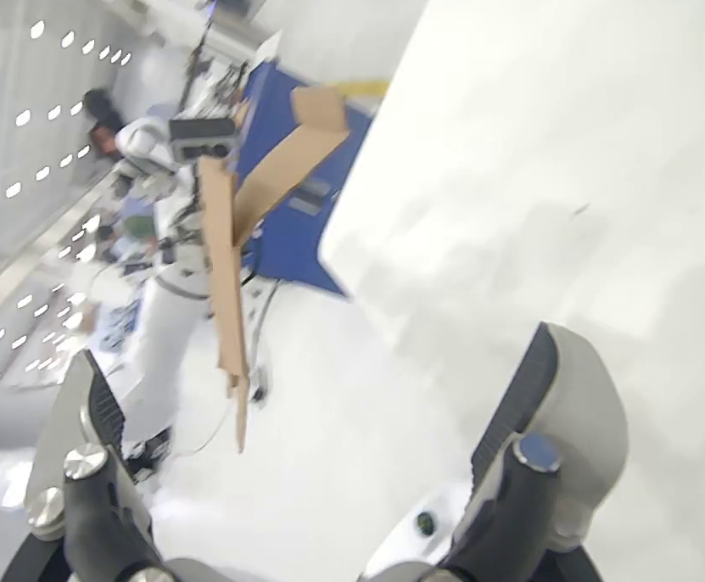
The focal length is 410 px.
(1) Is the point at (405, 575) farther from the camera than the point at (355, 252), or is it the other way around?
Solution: point at (355, 252)
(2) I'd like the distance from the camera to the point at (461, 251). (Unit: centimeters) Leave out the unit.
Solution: 44.6
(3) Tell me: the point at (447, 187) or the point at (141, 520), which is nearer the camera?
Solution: point at (141, 520)
